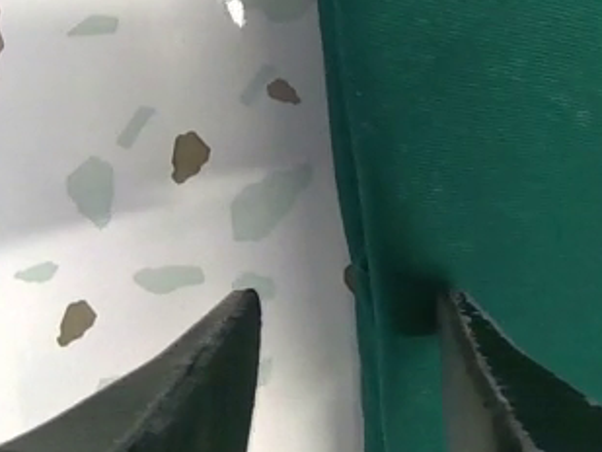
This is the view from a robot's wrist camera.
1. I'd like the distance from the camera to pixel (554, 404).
about 0.087 m
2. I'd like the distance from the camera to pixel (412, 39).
about 0.128 m
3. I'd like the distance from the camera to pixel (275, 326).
about 0.206 m
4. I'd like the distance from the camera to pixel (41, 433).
about 0.087 m
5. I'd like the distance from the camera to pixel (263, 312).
about 0.203 m
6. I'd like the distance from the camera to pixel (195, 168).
about 0.175 m
